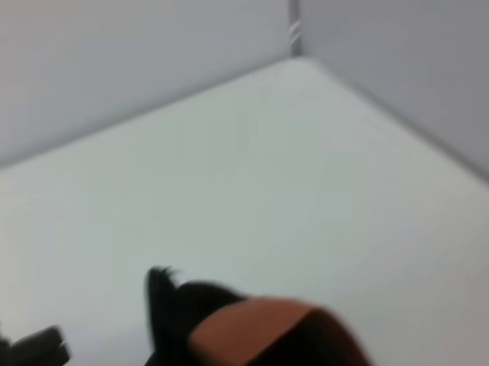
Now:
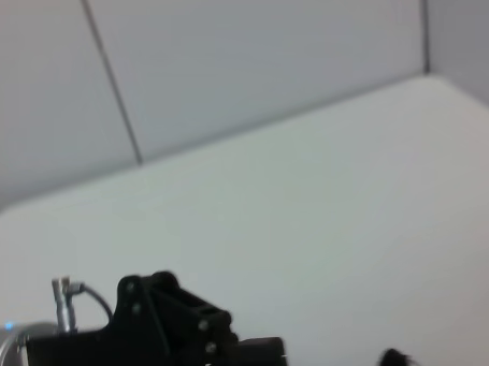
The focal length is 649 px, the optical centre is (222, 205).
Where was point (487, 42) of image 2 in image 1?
[354, 25]
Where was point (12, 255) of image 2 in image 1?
out of view
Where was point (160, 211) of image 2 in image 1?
out of view
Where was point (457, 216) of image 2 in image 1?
[329, 230]
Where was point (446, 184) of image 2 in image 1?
[317, 191]
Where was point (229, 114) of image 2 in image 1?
[75, 113]
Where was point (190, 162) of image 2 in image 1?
[31, 174]
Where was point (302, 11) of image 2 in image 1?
out of view
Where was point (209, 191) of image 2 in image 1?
[51, 212]
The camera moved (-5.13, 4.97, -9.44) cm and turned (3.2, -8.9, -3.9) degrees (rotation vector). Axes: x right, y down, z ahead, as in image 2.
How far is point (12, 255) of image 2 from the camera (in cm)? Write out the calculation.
Same point in image 1: out of view, so can't triangulate
Depth by eye ≈ 71.0 cm
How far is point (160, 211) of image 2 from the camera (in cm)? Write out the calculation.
Same point in image 1: out of view, so can't triangulate
Depth by eye ≈ 72.1 cm
